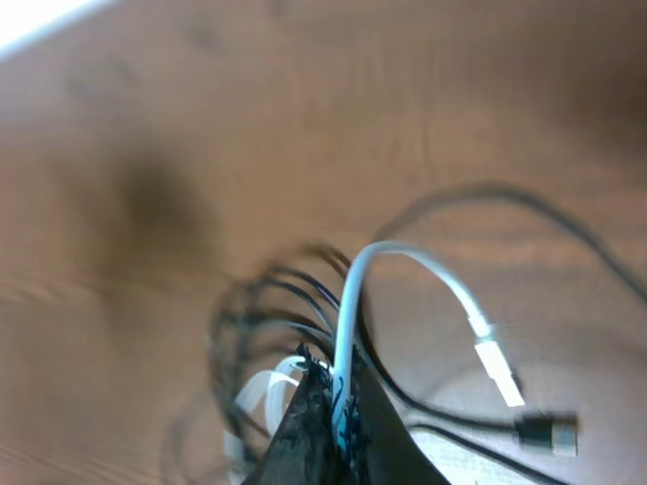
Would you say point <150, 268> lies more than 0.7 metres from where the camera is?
No
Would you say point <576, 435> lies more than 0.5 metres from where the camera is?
No
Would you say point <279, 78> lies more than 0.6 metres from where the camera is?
No
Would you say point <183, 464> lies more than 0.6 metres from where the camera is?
No
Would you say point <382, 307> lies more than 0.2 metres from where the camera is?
Yes
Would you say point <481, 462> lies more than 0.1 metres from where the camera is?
Yes
